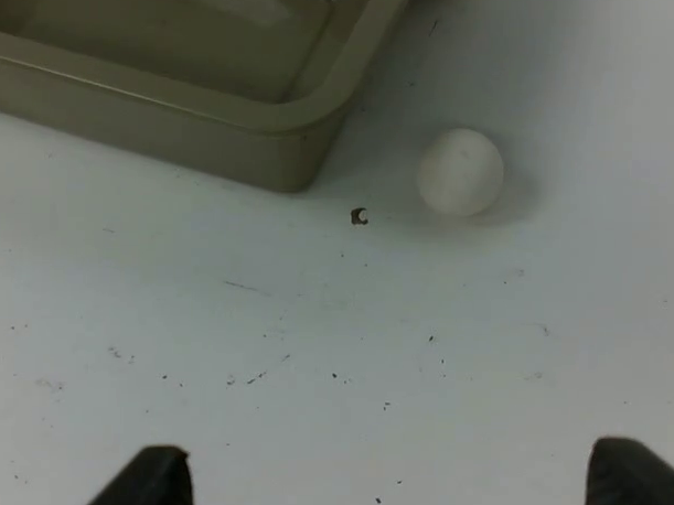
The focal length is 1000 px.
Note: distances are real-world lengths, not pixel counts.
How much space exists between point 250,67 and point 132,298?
14.6 cm

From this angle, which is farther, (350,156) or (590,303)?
(350,156)

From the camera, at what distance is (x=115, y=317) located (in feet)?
1.469

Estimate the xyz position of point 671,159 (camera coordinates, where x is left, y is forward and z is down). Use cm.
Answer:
(-16.1, 48.1, -4.5)

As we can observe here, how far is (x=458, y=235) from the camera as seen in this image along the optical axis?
463 mm

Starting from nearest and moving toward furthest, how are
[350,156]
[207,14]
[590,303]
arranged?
1. [590,303]
2. [350,156]
3. [207,14]

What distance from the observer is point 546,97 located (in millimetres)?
506

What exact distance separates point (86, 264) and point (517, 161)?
0.691ft

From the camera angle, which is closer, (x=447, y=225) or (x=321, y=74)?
(x=447, y=225)

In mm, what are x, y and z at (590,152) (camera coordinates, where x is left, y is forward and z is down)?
(-124, 486, -49)

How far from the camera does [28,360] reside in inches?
17.22

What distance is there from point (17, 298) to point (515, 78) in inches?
10.54

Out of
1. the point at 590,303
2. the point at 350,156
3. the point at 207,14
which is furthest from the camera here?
the point at 207,14

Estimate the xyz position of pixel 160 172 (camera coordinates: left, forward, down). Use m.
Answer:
(0.086, 0.491, -0.039)

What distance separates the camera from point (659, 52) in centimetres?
52.0

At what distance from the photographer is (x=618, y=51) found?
1.711ft

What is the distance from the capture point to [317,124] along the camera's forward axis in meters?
0.386

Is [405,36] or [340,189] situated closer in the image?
[340,189]

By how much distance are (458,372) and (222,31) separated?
0.236 metres

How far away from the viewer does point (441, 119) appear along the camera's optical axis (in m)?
0.502

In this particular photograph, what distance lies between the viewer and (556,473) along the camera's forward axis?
15.65 inches

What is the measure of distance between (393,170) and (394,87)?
5.4 cm

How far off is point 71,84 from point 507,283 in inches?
8.34
